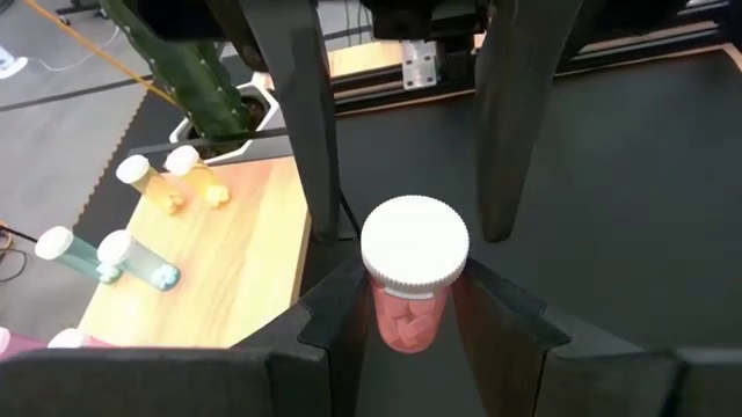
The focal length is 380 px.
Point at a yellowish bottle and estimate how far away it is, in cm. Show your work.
Pixel: (183, 163)
Edge pixels: (173, 152), (224, 203)
Size in the image = sqrt((224 - 173)^2 + (203 - 152)^2) = 72 px
Real size ≈ 6.3 cm
Depth = focal length * real size / size in the image = 380 * 6.3 / 72 = 33.2 cm
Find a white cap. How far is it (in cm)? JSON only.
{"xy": [55, 241], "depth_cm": 29.0}
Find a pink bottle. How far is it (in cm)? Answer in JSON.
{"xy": [415, 233], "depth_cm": 9.3}
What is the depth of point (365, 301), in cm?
9.4
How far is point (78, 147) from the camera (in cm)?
233.7
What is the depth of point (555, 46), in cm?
8.8
